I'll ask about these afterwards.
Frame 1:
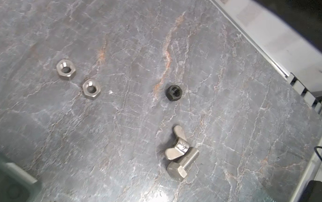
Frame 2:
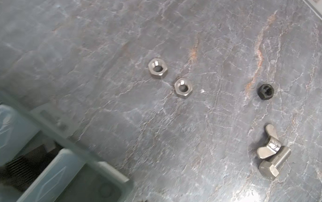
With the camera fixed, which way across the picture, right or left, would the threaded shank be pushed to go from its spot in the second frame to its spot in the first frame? left
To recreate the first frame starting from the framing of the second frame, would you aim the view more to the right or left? right
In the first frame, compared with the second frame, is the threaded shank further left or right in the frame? left
